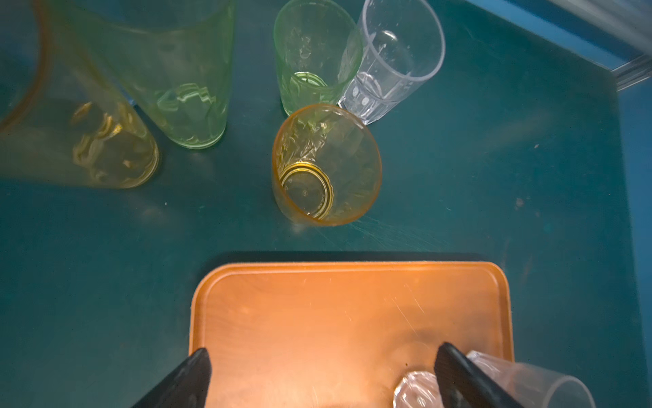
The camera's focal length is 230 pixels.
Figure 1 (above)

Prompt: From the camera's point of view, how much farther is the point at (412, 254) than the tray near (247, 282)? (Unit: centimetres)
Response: 6.1cm.

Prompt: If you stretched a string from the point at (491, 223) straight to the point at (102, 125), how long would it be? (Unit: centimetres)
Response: 41.6cm.

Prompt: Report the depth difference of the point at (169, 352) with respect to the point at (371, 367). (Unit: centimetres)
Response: -5.1cm.

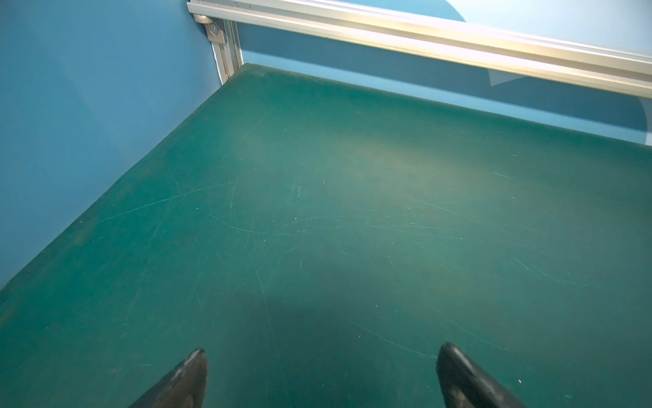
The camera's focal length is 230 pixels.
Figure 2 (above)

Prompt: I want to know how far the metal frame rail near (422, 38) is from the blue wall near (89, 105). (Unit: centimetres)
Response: 36.2cm.

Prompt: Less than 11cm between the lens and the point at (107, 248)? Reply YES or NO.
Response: NO.

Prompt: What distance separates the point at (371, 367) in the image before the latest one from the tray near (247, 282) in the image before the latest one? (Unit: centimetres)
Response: 15.9cm.

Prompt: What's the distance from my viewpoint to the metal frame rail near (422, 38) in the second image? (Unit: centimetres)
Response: 27.0cm.

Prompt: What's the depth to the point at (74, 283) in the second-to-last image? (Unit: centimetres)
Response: 18.5cm.

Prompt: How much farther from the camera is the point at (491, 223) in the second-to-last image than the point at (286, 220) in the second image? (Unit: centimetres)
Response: 12.0cm.

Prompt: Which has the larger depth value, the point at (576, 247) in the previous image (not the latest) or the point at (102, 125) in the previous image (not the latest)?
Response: The point at (576, 247) in the previous image (not the latest).

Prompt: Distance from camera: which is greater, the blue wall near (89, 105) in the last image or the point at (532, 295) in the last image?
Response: The blue wall near (89, 105) in the last image.

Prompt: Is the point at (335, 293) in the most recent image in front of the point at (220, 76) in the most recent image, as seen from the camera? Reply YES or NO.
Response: YES.

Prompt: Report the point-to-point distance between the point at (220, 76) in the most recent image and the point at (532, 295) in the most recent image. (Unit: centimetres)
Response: 45.7cm.

